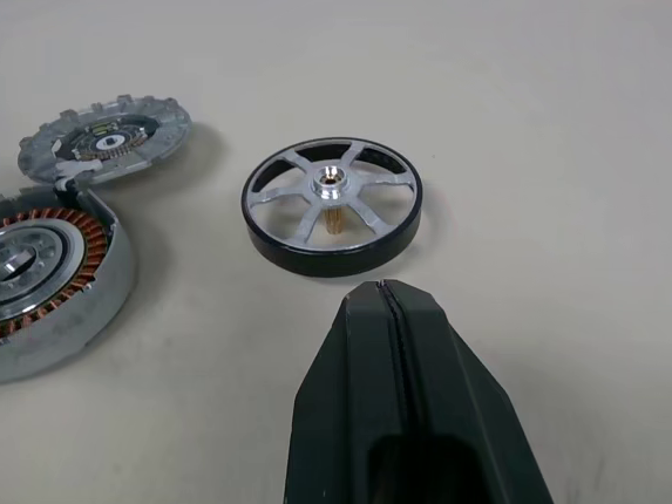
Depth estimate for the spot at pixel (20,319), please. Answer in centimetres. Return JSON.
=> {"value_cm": 18.0}
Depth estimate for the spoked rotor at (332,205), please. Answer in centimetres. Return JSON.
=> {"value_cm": 20.8}
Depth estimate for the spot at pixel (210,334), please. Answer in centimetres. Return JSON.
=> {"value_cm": 19.7}
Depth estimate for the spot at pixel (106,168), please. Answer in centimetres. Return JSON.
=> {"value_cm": 23.3}
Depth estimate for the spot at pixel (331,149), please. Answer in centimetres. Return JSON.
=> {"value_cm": 24.0}
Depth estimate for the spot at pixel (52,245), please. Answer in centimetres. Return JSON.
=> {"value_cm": 20.4}
